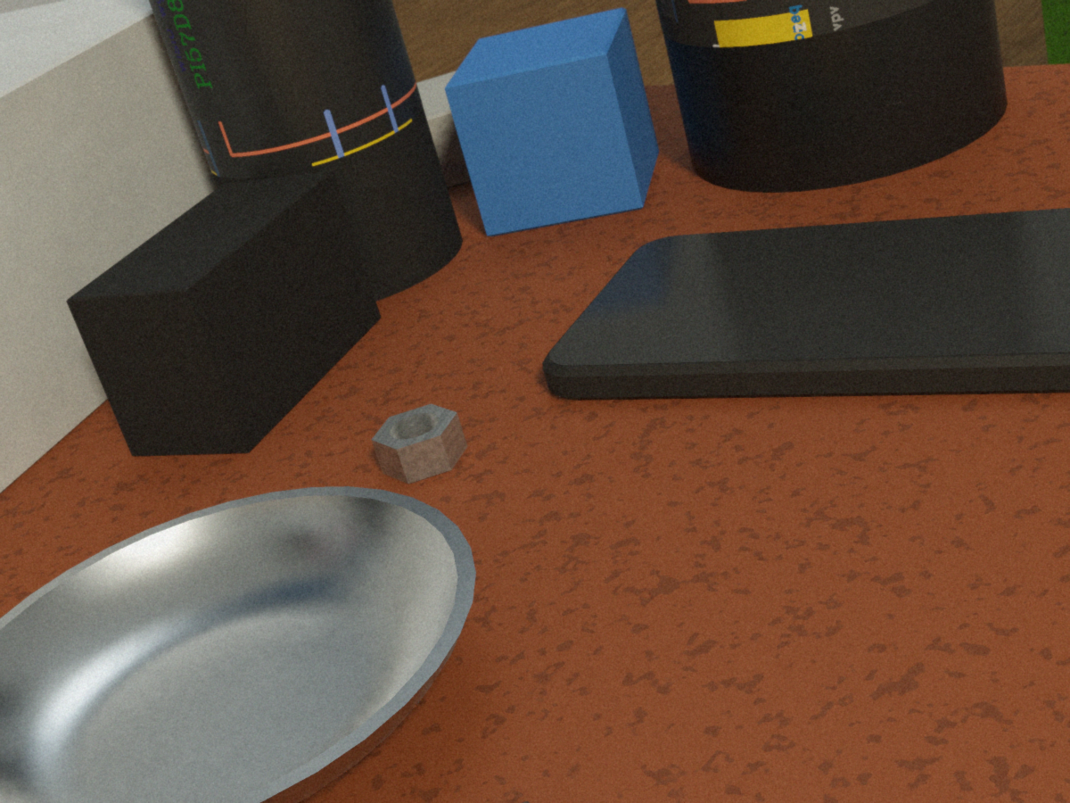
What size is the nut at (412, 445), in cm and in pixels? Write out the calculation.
Actual span: about 1.8 cm
Edge pixels: (377, 457), (462, 430)
Apparent span = sqrt((462 - 377)^2 + (457 - 430)^2) = 89 px
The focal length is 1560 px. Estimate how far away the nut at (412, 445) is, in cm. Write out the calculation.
Distance = focal length * actual span / apparent span = 1560 * 1.8 / 89 = 31.6 cm
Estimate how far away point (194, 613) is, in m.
0.284
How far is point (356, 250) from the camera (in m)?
0.394
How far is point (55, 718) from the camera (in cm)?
26.5
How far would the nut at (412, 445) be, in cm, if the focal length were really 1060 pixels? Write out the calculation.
Distance = focal length * actual span / apparent span = 1060 * 1.8 / 89 = 21.4 cm
